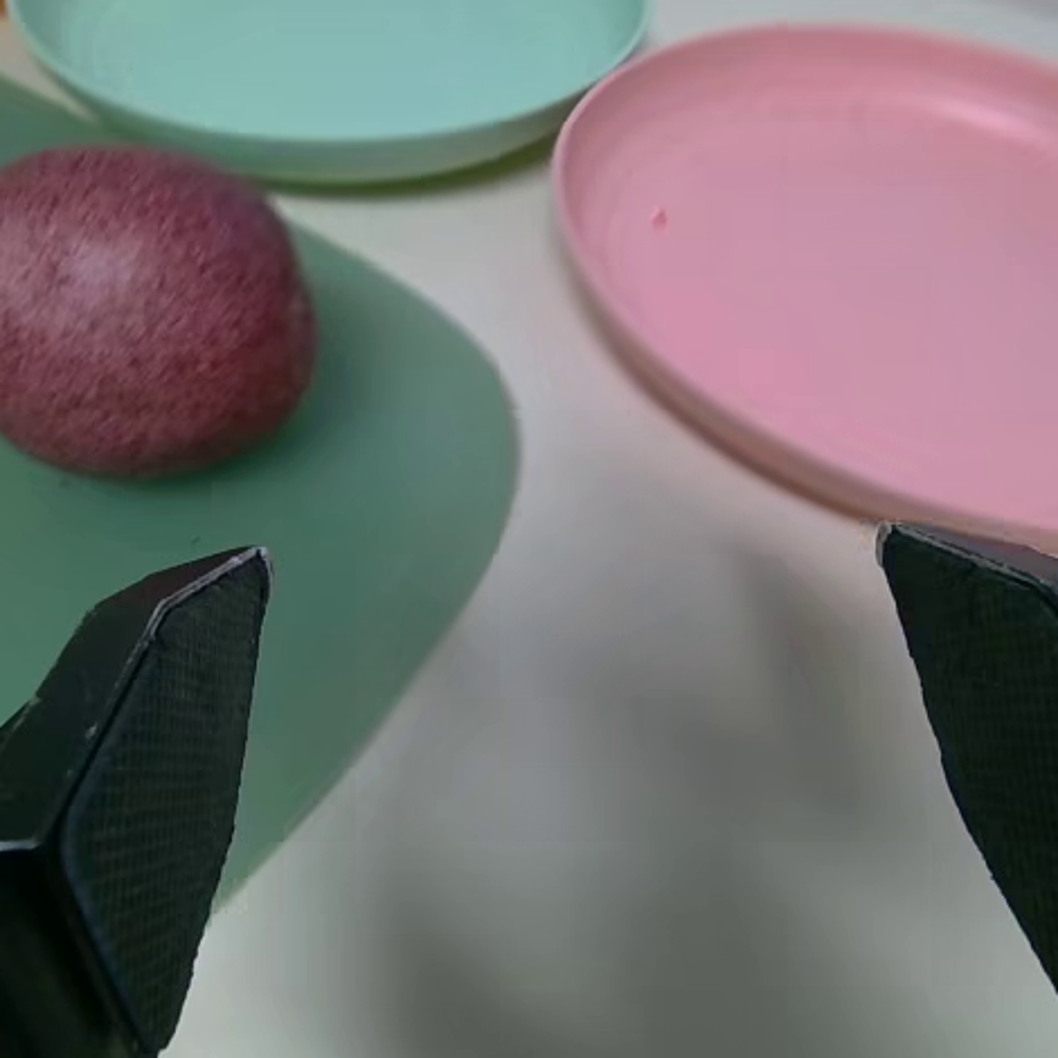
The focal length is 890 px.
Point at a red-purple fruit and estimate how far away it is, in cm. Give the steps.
Location: (122, 302)
Edges: (124, 147), (124, 476)
Size in the image = 476 - 147 = 329 px
True size ≈ 5.5 cm
Depth = focal length · true size / size in the image = 890 · 5.5 / 329 = 14.9 cm
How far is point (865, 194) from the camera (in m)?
0.26
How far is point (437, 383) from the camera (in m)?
0.20
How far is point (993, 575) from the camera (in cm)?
8.0
